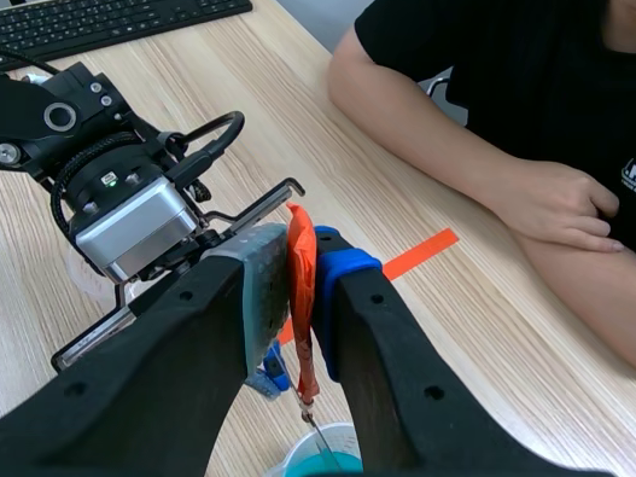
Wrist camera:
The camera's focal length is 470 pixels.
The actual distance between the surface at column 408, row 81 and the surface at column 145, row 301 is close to 42.6 cm.
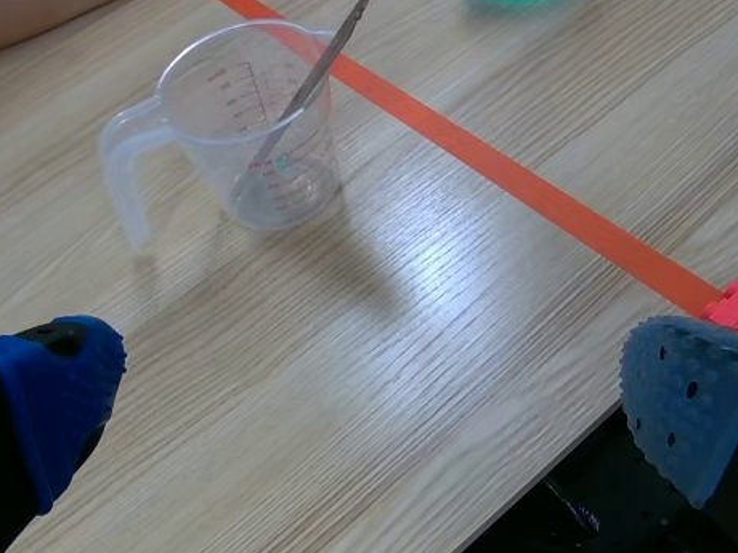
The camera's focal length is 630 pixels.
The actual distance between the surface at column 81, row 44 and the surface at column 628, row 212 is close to 45.2 cm.
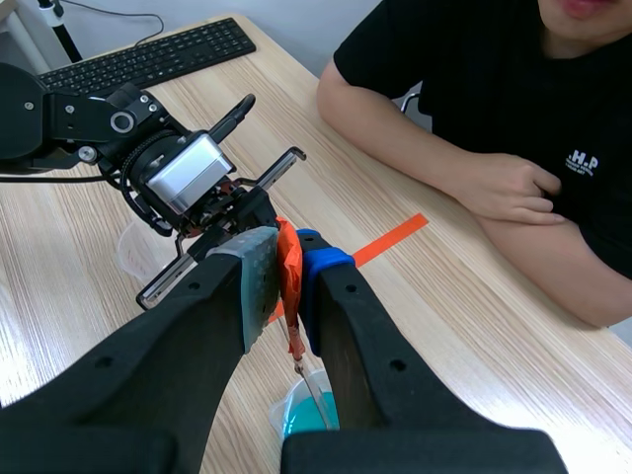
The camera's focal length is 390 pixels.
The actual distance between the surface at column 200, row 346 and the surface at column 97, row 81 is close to 77.7 cm.
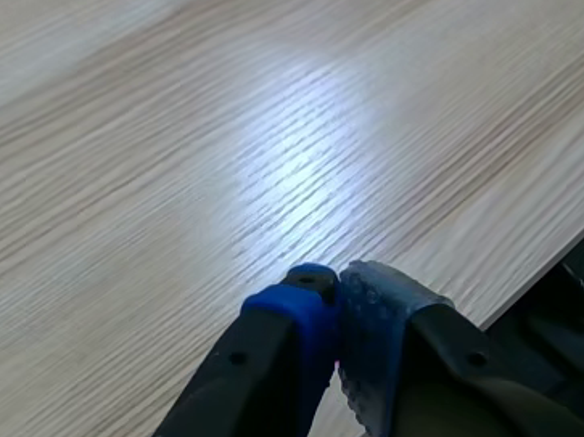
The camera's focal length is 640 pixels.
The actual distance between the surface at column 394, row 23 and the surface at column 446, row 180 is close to 9.1 cm.
